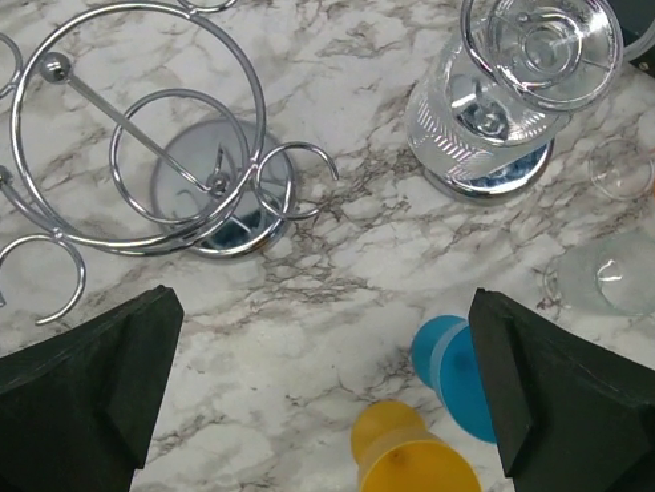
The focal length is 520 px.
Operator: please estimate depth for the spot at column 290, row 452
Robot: 0.505 m
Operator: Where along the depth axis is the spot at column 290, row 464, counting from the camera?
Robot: 0.503 m
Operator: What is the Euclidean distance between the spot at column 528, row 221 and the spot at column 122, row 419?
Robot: 0.485 m
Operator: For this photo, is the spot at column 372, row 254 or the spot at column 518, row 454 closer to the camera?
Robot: The spot at column 518, row 454
